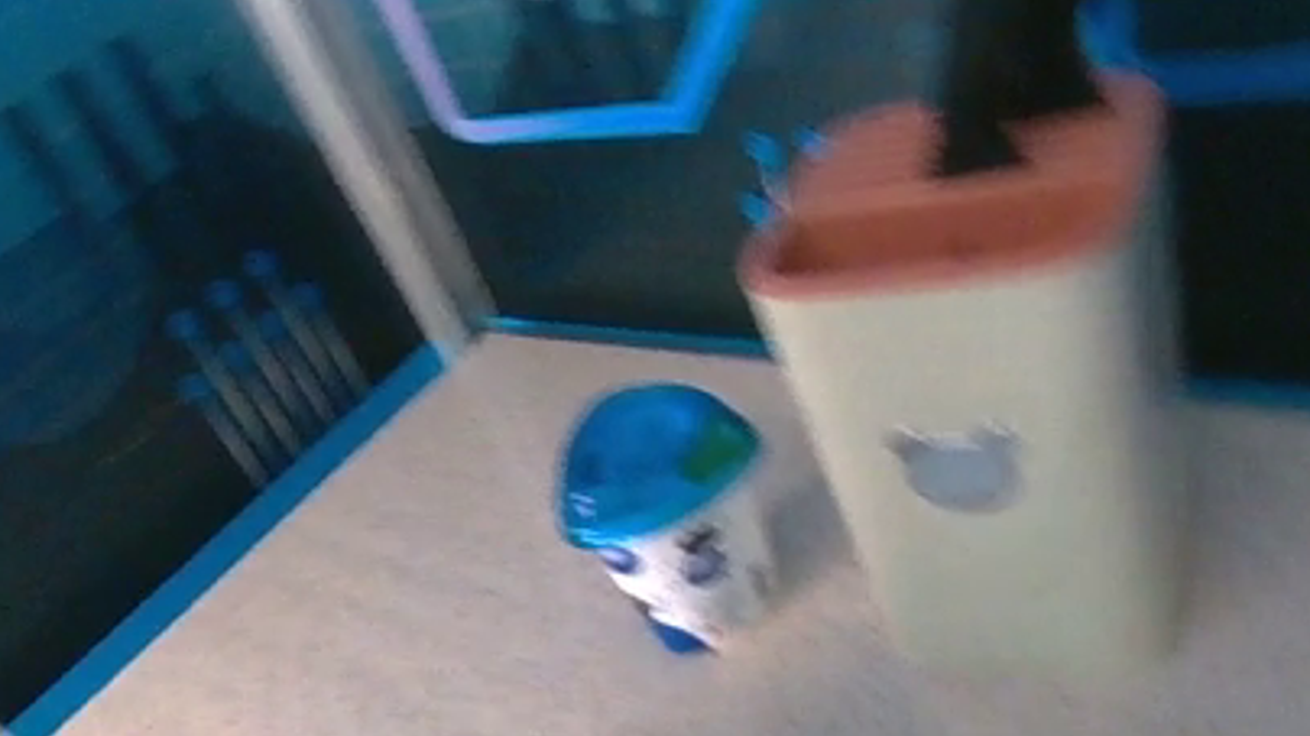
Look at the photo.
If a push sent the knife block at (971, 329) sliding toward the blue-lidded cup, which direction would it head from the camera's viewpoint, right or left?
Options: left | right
left
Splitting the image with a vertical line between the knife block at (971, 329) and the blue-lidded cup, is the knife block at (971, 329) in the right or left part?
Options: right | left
right
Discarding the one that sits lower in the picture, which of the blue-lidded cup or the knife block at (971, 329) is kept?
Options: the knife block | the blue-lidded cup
the knife block
